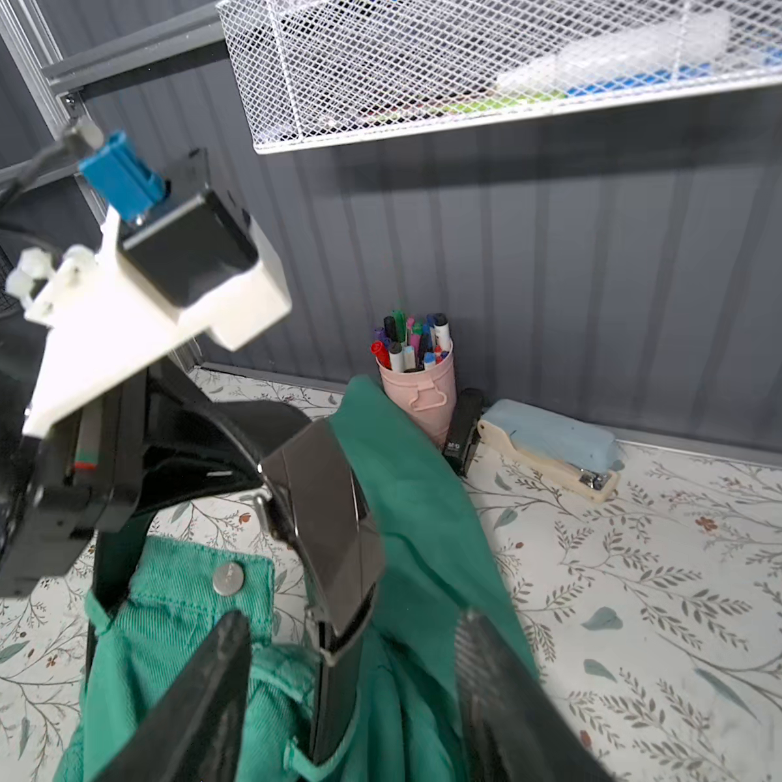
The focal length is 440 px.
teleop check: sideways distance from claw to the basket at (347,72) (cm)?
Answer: 1.0 left
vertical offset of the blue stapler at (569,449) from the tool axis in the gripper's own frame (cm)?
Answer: 16.9 down
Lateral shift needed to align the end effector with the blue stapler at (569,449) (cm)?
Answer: 21.4 right
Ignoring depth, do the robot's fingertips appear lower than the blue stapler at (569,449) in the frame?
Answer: yes
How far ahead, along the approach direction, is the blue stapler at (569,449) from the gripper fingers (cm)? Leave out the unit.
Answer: 31.3
